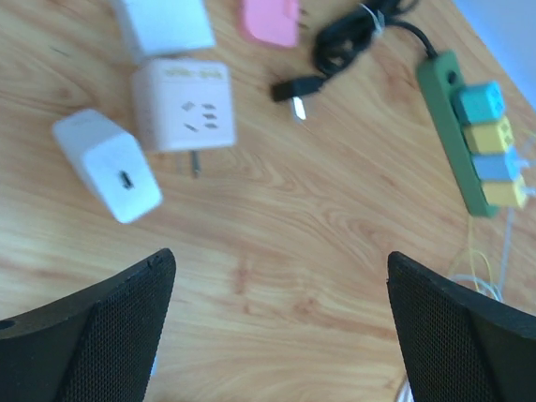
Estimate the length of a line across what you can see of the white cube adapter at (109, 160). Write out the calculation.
Physical size ≈ 7.8 cm
Edges: (78, 112), (143, 213)
Size in pixels = √((143 − 78)² + (213 − 112)²) = 120 px
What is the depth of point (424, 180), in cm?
47.7
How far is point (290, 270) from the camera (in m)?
0.367
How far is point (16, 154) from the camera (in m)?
0.233
